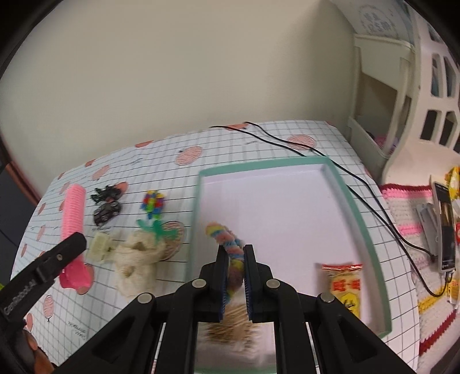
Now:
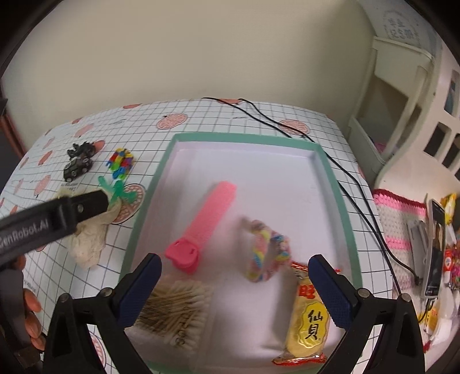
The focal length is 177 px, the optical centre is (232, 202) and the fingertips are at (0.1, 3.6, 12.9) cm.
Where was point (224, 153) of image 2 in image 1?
[247, 181]
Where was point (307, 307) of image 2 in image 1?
[341, 298]
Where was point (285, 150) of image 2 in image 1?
[299, 168]
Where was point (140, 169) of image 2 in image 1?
[173, 207]
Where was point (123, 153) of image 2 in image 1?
[154, 195]
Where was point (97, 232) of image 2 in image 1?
[150, 271]
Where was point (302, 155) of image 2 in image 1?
[314, 169]
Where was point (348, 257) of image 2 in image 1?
[367, 252]
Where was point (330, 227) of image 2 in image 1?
[348, 229]
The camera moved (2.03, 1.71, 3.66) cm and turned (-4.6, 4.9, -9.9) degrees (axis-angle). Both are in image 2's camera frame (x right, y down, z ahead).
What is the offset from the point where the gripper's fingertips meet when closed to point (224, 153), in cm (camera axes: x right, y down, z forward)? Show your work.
Same point in image 1: (247, 181)
Lens distortion: too large to triangulate
Depth: about 26.9 cm
Right of the camera: about -1.3 cm
Down from the camera: about -7.7 cm
From the fingertips = (right, down, depth) - fingertips = (-1.3, -7.7, 26.9) - (0.1, 3.6, 12.9) = (-1.4, -11.3, 14.0) cm
Between the fingers? no
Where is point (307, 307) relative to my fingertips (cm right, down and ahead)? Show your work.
Same point in image 1: (341, 298)
Lens distortion: too large to triangulate
Depth: about 12.1 cm
Right of the camera: about 6.3 cm
Down from the camera: about 8.9 cm
From the fingertips = (right, down, depth) - fingertips = (6.3, 8.9, 12.1) - (0.1, 3.6, 12.9) = (6.2, 5.3, -0.8) cm
Between the fingers? no
